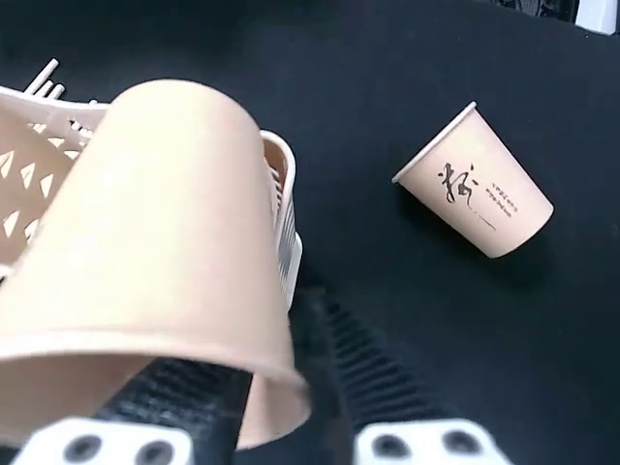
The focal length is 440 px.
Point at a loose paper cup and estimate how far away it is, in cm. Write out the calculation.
Pixel: (480, 194)
Edge pixels: (432, 140), (526, 239)
Span in pixels = sqrt((526 - 432)**2 + (239 - 140)**2) = 137 px
Physical span ~ 8.3 cm
Distance from the camera = focal length * physical span / span in pixels = 440 * 8.3 / 137 = 26.7 cm
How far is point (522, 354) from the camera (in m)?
0.30
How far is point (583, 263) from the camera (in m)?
0.31
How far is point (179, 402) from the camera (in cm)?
8.8
